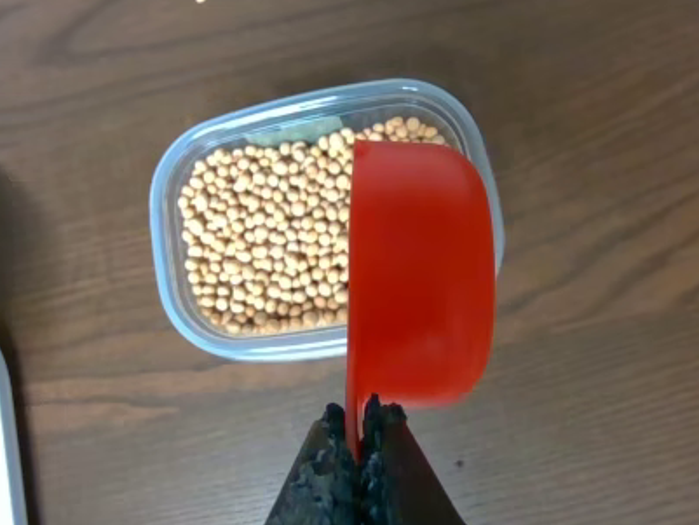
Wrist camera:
Query: whats closer to the camera the spot at (651, 316) or the spot at (136, 40)
Result: the spot at (651, 316)
Query: Estimate the distance from the camera to the spot at (698, 44). I need it in millimeters.
Result: 315 mm
Query: Tell me the distance from the camera to the spot at (539, 300). I need it in millimeters.
Result: 311 mm
Query: For this image, determine the depth of the spot at (257, 227). I need it in millimeters.
Result: 279 mm
Query: how about the spot at (649, 504), is it farther than 200 mm from the camera
(yes/no)
Result: yes
Query: Checking: how far is the spot at (244, 433) from the spot at (649, 504), in millimeters?
Result: 219 mm
